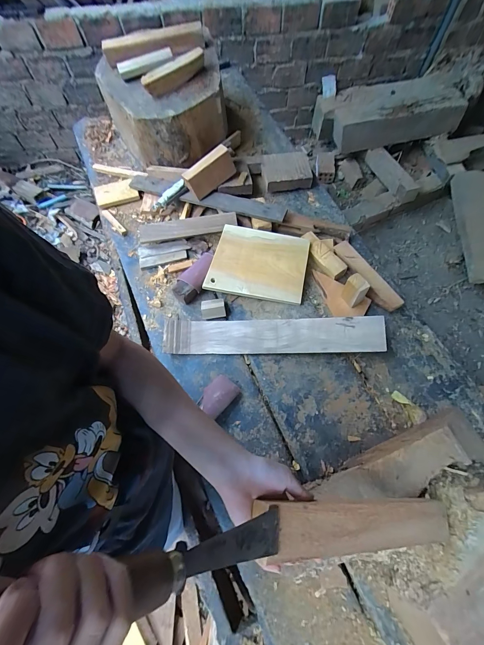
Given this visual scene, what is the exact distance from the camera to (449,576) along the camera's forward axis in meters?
0.405

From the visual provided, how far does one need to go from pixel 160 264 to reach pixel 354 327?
1.773 ft

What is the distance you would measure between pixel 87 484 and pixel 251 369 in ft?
1.571

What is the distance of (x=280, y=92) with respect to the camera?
5.720ft

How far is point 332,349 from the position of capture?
2.200 feet

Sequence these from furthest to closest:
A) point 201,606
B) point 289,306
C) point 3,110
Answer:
point 3,110
point 201,606
point 289,306

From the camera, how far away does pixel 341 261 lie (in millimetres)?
780

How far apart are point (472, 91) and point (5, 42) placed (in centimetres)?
229.7

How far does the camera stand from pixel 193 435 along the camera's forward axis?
31.6 cm

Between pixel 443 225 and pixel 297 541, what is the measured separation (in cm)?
189.5

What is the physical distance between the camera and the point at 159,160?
91.1 centimetres

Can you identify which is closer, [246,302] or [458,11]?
[246,302]

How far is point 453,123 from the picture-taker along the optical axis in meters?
1.649

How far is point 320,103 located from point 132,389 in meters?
2.011

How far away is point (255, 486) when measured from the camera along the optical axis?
29.9 cm

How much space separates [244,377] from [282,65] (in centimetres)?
171.2

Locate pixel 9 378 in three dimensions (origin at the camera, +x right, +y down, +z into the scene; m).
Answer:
(-0.141, 0.034, 0.178)

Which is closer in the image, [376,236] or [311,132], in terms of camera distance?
[376,236]

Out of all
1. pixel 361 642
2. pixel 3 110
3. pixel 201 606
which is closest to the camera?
pixel 361 642

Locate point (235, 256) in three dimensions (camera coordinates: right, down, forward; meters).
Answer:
(-0.018, -0.171, 0.766)

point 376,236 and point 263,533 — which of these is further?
point 376,236

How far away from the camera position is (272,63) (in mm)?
1513

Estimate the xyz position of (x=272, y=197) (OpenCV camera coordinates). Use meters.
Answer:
(0.095, -0.382, 0.909)
